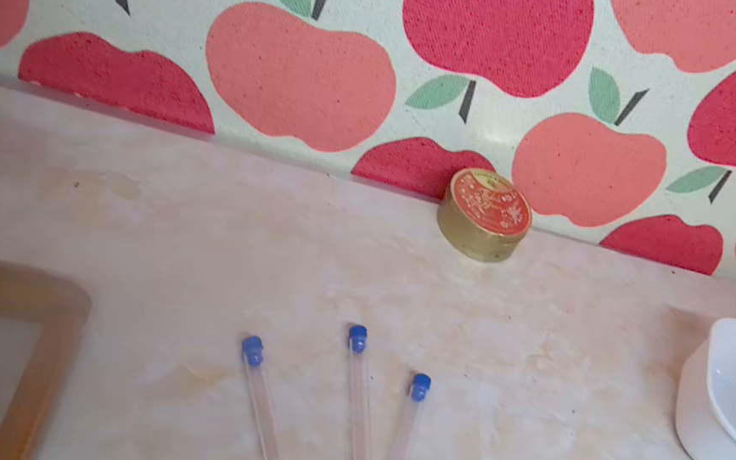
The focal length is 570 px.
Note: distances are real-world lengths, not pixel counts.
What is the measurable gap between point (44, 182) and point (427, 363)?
0.354 m

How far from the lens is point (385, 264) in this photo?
22.21 inches

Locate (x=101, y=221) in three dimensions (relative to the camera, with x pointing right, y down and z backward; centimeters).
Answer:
(-22.0, -0.2, -50.1)

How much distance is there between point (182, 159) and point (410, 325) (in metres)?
0.265

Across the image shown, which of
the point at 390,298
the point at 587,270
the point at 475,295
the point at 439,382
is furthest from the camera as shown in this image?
the point at 587,270

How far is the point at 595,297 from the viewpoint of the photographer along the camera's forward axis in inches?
24.78

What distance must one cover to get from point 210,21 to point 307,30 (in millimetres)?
88

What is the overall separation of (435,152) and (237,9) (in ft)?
0.767

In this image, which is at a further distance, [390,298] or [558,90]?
[558,90]

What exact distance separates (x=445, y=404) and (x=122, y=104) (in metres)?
0.431

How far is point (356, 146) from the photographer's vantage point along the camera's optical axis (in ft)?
2.115

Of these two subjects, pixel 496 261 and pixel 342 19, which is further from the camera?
pixel 496 261

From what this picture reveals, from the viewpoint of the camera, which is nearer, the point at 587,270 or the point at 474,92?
the point at 474,92

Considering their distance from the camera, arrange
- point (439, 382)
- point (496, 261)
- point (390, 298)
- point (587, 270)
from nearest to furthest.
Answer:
point (439, 382), point (390, 298), point (496, 261), point (587, 270)

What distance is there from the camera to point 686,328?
640 millimetres

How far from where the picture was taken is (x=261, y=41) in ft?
1.913

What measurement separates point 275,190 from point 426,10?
214mm

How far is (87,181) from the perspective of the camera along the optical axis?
52.6 cm

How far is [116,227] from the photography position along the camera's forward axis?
1.641 feet

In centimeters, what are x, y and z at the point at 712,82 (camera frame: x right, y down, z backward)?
(35.8, -14.0, -58.8)

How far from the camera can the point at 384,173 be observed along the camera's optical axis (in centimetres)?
66.5

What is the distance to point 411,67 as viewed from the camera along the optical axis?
592mm

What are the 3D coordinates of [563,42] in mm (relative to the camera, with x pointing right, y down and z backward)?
(192, -168, -572)
